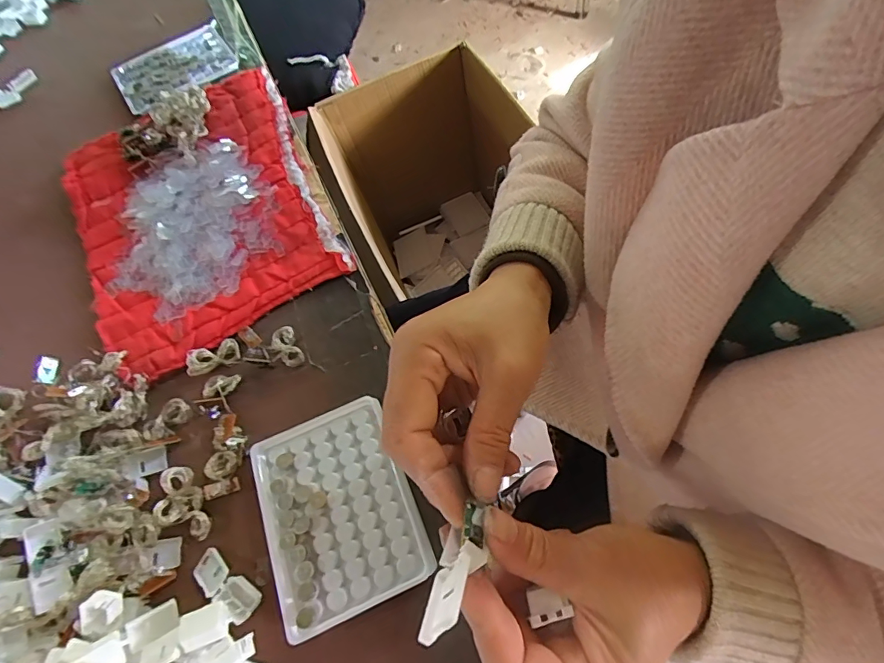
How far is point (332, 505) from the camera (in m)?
0.31
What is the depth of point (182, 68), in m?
0.53
